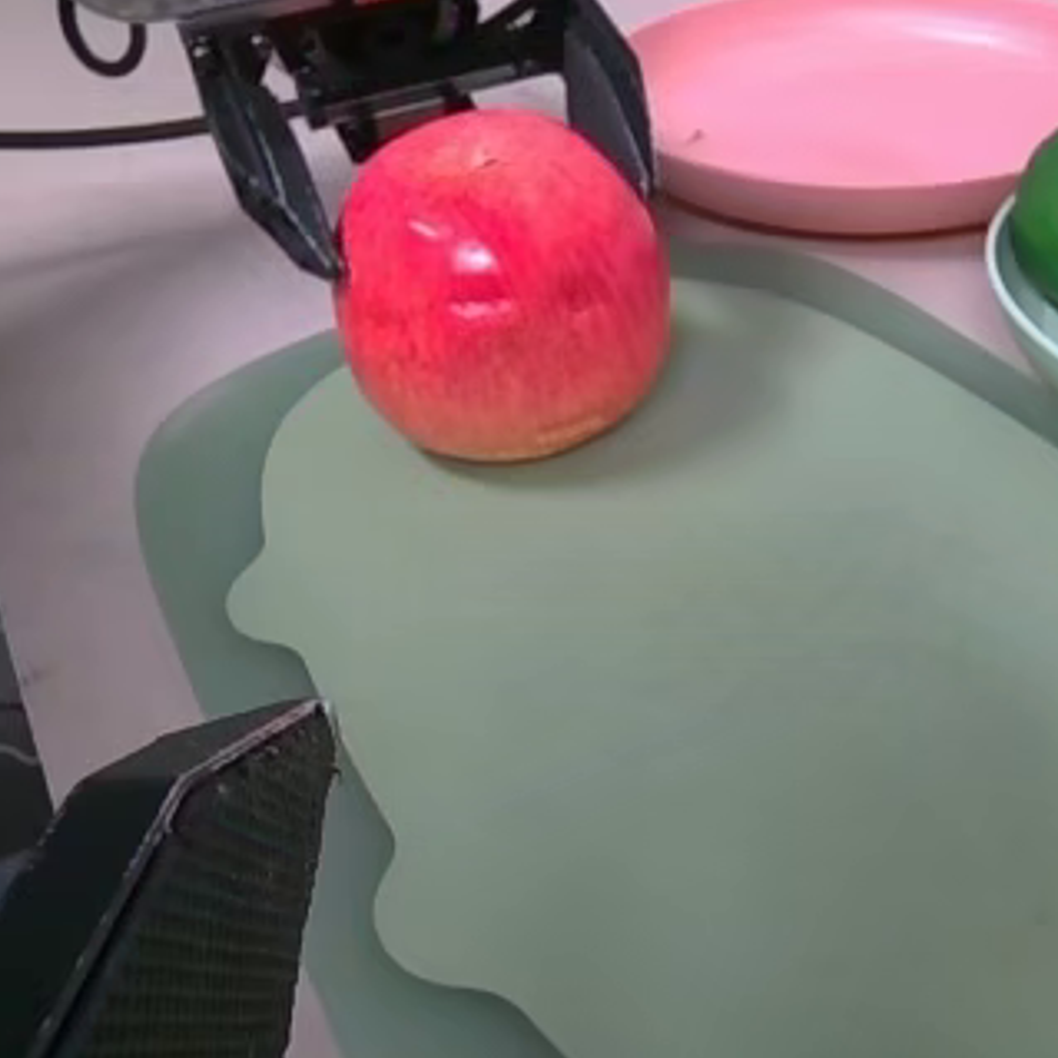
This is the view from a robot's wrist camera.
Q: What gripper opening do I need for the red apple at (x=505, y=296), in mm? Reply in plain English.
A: The estimated width of the red apple at (x=505, y=296) is 74 mm.
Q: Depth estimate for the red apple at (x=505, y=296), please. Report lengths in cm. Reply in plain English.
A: The red apple at (x=505, y=296) has a depth from the camera of 28.1 cm.
